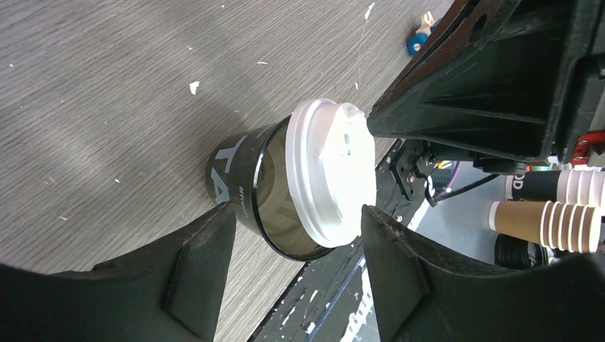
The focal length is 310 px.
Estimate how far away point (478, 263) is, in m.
0.075
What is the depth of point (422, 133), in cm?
15.0
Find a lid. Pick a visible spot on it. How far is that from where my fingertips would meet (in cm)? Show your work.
Where the fingertips would meet: at (297, 209), depth ~ 14.9 cm
Lid: at (330, 157), depth ~ 15.3 cm
Forward = object depth - fingertip depth = 15.3 - 14.9 = 0.4 cm
Right of the fingertips ~ 1.6 cm
Down from the fingertips ~ -2.6 cm
Total distance = sqrt(forward**2 + right**2 + down**2) = sqrt(0.4**2 + 1.6**2 + (-2.6)**2) = 3.1 cm
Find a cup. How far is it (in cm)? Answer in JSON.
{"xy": [290, 169], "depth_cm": 15.2}
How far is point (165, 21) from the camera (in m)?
0.207
